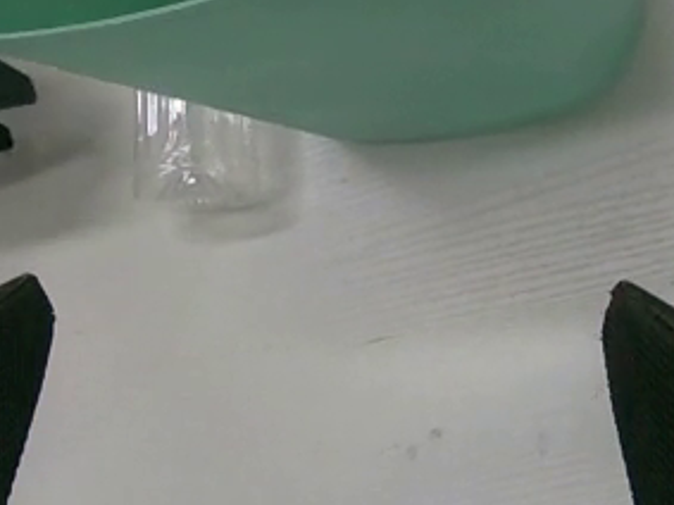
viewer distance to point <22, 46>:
22 centimeters
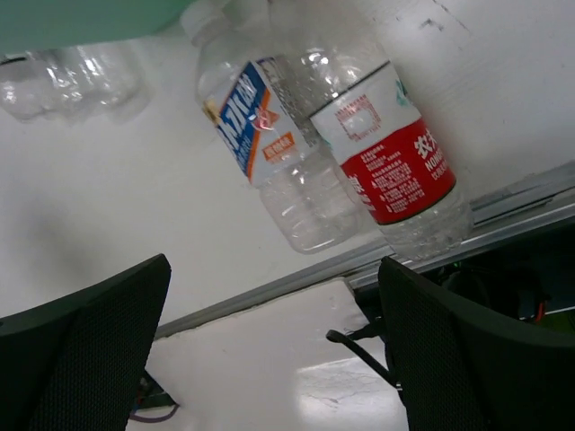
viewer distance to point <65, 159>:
42 centimeters
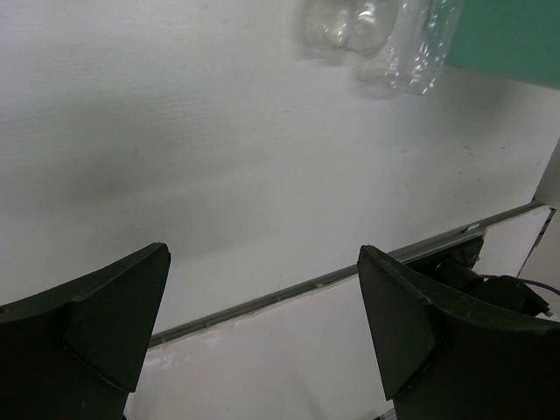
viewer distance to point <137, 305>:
12 centimeters
